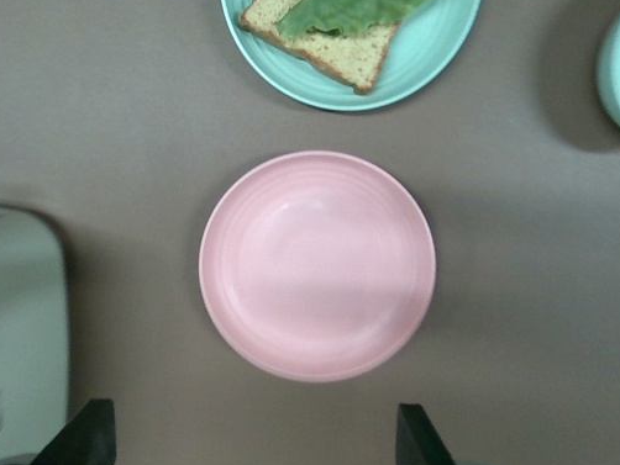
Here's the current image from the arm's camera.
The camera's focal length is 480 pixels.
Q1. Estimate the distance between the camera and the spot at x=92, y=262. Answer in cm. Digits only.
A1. 42.2

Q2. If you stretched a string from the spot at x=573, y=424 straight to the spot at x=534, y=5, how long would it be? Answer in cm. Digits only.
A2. 37.2

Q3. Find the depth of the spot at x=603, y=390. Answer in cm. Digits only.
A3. 44.6

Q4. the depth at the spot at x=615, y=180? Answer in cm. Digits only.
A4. 41.6

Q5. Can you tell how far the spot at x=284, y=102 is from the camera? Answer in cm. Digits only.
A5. 40.3

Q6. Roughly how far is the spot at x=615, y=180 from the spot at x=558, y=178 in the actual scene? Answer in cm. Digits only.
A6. 4.8

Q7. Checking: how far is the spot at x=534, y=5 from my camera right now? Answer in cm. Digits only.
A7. 39.3

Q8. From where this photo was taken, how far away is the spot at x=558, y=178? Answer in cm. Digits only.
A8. 41.5

